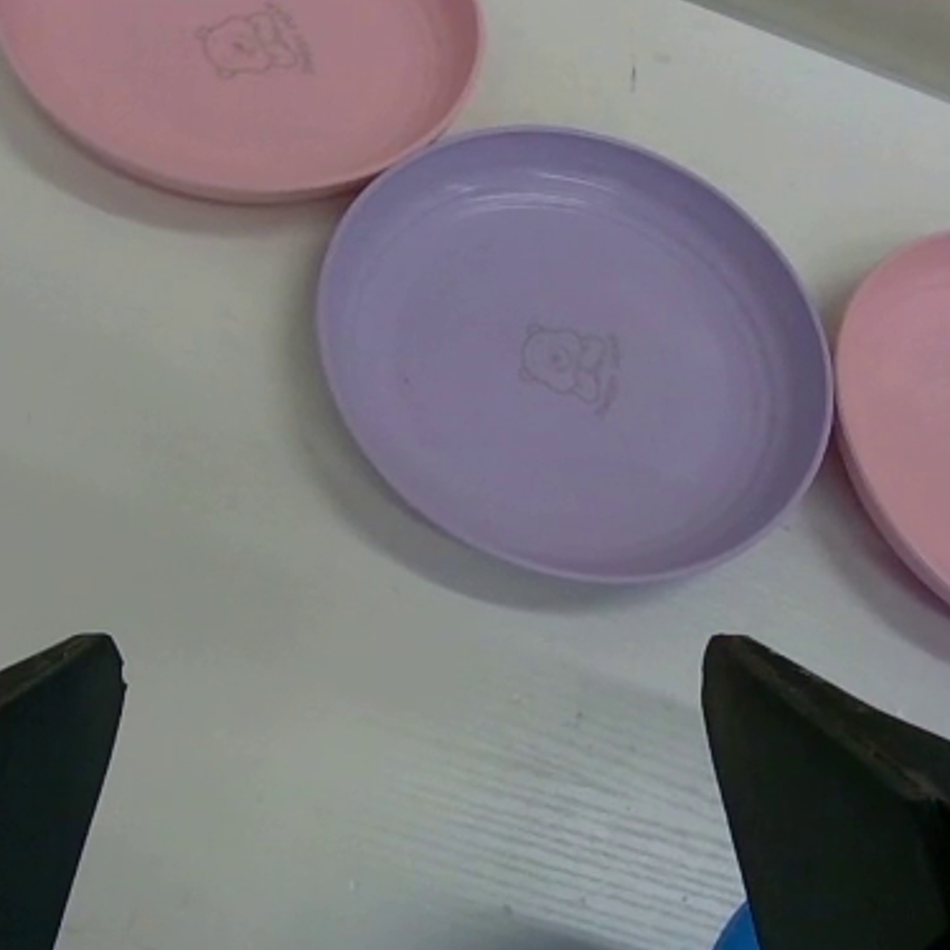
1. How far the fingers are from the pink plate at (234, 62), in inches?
14.2 in
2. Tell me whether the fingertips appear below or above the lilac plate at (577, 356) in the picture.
below
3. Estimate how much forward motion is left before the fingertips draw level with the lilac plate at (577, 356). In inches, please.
8.7 in
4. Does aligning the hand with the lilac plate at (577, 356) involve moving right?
yes
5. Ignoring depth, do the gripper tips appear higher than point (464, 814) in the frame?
yes
